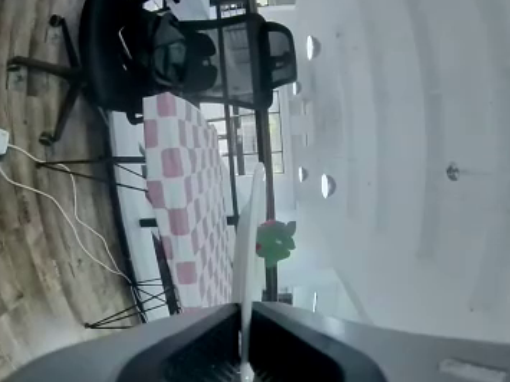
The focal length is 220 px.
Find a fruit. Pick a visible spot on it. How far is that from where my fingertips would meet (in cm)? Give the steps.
Where the fingertips would meet: pixel (248, 301), depth ≈ 11.0 cm
Fruit: pixel (272, 240), depth ≈ 17.5 cm
Forward = object depth - fingertip depth = 17.5 - 11.0 = 6.5 cm
Right of the fingertips ≈ 2.4 cm
Down from the fingertips ≈ -2.1 cm
Straight-line distance = √(forward² + right² + down²) = √(6.5² + 2.4² + (-2.1)²) = 7.2 cm
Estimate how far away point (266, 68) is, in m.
1.060
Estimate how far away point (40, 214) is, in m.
0.870
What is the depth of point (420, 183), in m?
3.163
